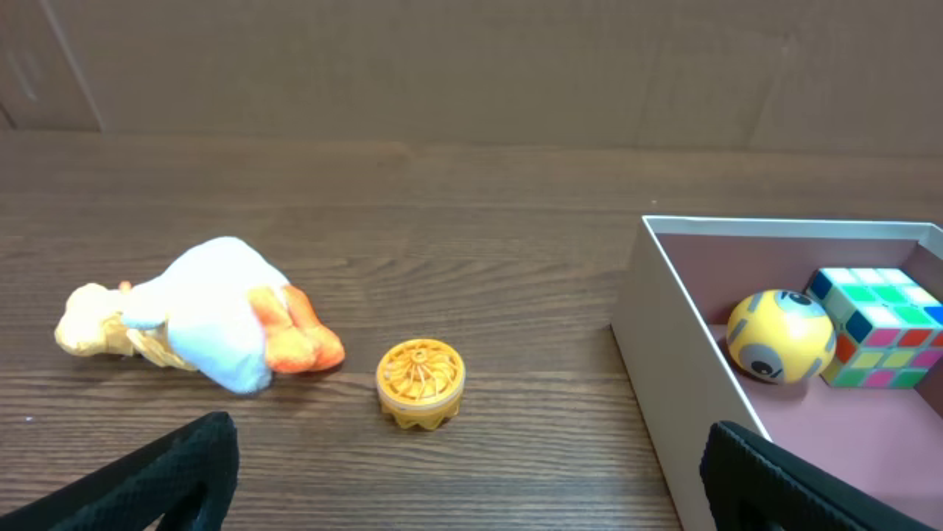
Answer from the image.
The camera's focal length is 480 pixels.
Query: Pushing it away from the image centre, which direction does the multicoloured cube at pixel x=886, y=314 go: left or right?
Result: Right
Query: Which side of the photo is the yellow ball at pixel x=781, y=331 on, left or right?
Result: Right
